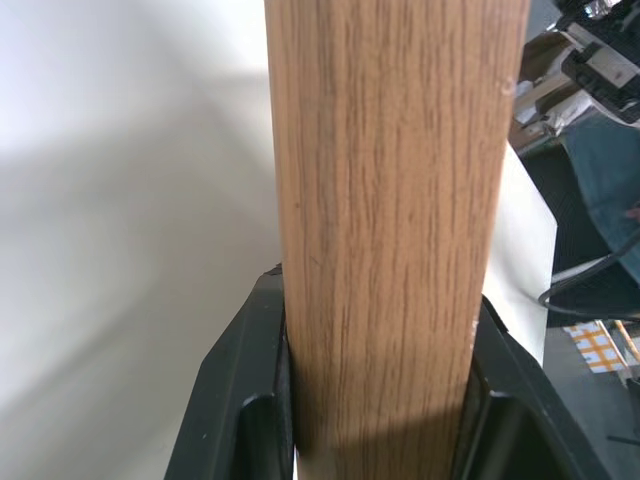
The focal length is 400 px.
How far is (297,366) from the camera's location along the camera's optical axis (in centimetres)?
6.3

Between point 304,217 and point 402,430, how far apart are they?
0.036 metres

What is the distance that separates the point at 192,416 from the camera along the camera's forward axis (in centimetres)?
5.5

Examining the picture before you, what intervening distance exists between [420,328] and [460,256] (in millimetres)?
12

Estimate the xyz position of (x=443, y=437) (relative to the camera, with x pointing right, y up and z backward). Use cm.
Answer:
(2.0, -3.1, -6.2)

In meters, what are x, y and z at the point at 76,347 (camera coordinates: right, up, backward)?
(-0.067, -0.029, -0.108)

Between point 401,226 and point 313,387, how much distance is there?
1.13 inches

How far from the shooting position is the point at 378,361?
57 millimetres

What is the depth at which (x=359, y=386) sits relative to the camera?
0.191ft

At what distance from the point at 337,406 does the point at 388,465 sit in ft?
0.046

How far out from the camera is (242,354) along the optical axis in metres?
0.060

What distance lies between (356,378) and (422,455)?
1.9cm

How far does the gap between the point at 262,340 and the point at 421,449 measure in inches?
1.21

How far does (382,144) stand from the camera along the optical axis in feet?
0.164

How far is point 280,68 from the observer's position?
0.178 feet

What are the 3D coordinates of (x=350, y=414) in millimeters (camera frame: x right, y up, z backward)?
(5, -27, -60)

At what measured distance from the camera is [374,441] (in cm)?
6.1

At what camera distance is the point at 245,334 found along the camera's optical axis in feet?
0.210
